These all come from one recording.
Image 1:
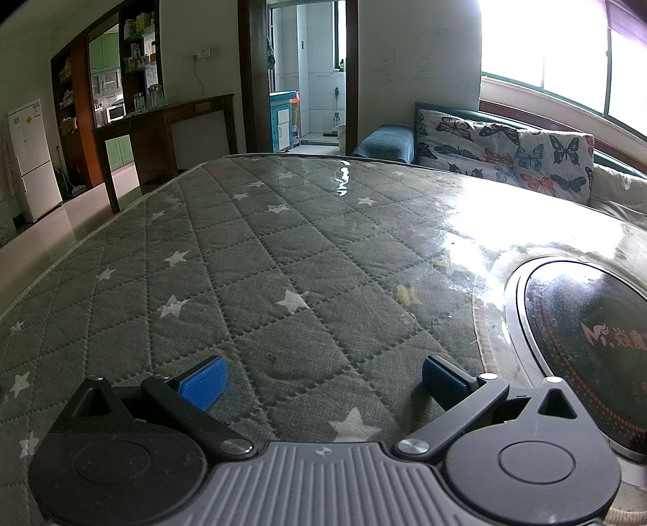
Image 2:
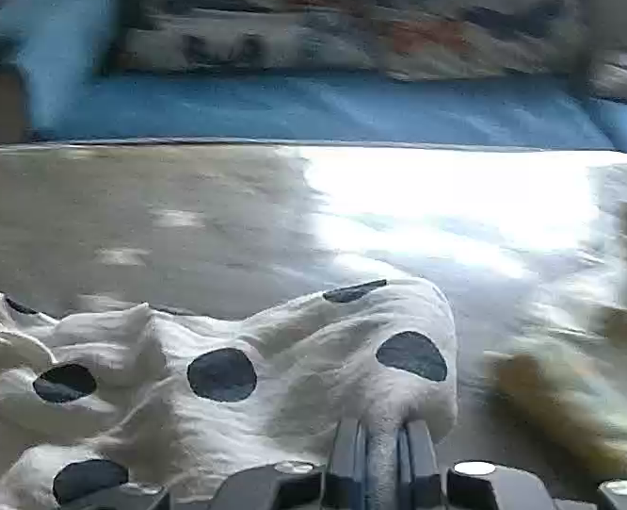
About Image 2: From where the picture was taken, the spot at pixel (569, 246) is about 44.2 centimeters away.
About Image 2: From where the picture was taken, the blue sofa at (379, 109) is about 140.0 centimeters away.
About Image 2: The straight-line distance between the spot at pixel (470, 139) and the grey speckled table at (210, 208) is 93.2 centimeters.
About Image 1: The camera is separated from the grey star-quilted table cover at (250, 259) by 24.0 centimeters.
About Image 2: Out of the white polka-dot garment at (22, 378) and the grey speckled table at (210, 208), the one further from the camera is the grey speckled table.
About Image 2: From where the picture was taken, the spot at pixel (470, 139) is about 130.7 centimeters away.
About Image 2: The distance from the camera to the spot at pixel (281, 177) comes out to 51.0 centimeters.
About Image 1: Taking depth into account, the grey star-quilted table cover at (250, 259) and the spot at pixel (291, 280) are 4.5 centimeters apart.
